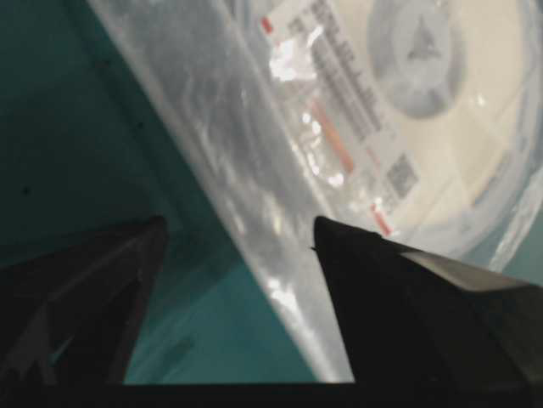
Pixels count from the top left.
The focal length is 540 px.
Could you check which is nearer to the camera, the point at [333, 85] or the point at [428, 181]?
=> The point at [333, 85]
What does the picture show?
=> A clear plastic bag holding a white reel with a printed label lies on a dark teal surface, with black gripper fingers in the foreground.
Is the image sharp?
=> No, it's rather blurry
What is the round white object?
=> A reel or spool
